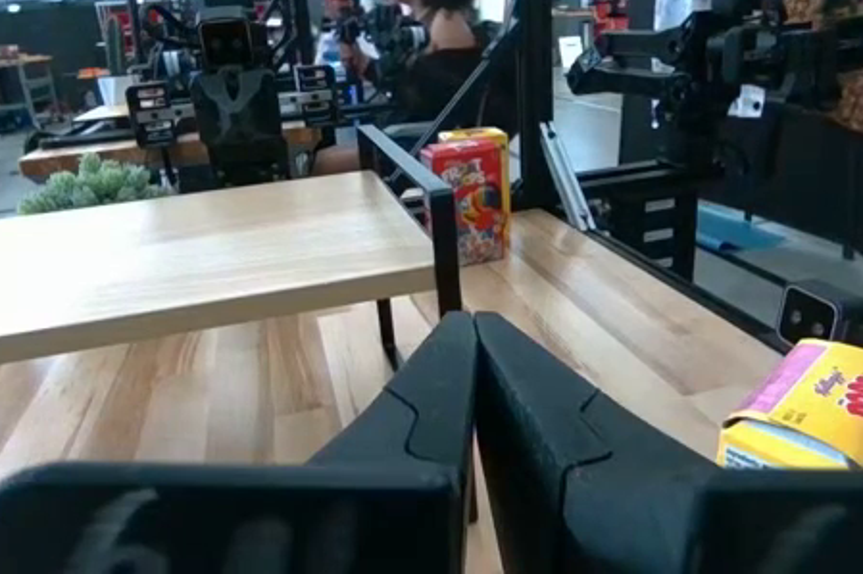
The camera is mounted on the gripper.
Does reaching the yellow box at (833, 413) mean moving the hand left or right?
Answer:
Pretty sure it's right.
How far is the yellow box at (833, 413) in front of your fingers, counting only the gripper's forward direction? Give it in cm.
Answer:
Still 6.2 cm.
Vertically, in the gripper's view, how far is the yellow box at (833, 413) from the jaws' center line? Give it in cm.
Answer:
You need 6.1 cm down.
